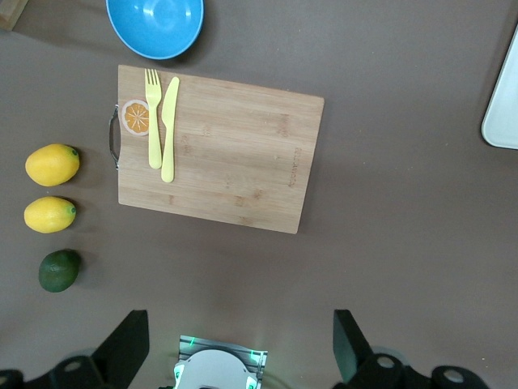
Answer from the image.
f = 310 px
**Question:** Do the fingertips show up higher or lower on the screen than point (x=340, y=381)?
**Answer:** higher

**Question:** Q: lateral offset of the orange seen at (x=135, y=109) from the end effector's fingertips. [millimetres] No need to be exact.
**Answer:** left 195 millimetres

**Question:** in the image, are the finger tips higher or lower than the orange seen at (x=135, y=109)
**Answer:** lower

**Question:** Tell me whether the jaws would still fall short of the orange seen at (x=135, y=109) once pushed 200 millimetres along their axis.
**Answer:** yes

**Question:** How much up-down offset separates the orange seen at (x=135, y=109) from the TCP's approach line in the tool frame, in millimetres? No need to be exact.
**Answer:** up 174 millimetres

